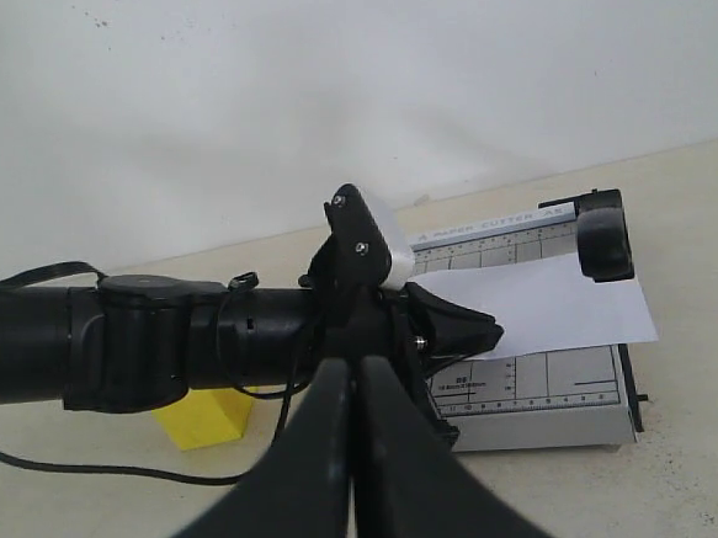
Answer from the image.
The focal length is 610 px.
farther from camera (the surface at (319, 406) vs the surface at (607, 259)):
the surface at (607, 259)
farther from camera (the surface at (403, 420) vs the surface at (681, 454)):
the surface at (681, 454)
farther from camera (the surface at (657, 252) vs the surface at (643, 97)):
the surface at (643, 97)
measured depth of the surface at (533, 97):
61.8 centimeters
Distance (the surface at (607, 259), the surface at (403, 420)):
16.7 centimeters
